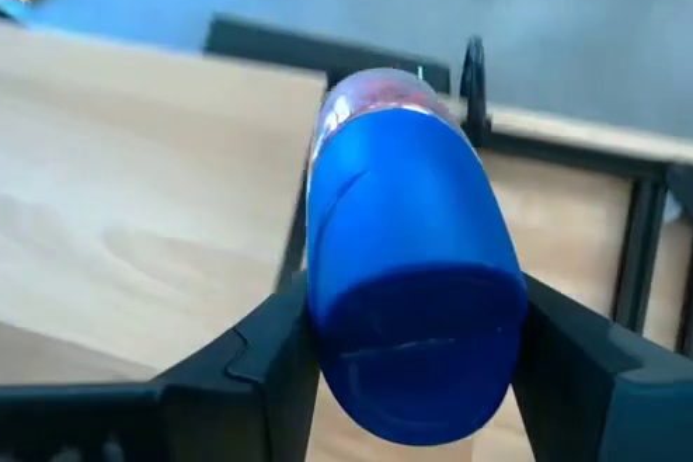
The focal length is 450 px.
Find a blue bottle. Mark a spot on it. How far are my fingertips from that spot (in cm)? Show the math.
Where the fingertips would meet: at (411, 288), depth ≈ 10.9 cm
Blue bottle: at (410, 280), depth ≈ 7.6 cm
Ahead = object depth - fingertip depth = 7.6 - 10.9 = -3.3 cm
Right of the fingertips ≈ -0.3 cm
Down from the fingertips ≈ -0.7 cm
Total distance = √(ahead² + right² + down²) = √((-3.3)² + (-0.3)² + (-0.7)²) = 3.4 cm
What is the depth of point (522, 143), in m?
0.400
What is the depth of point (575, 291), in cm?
39.8
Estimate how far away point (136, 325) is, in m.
0.282
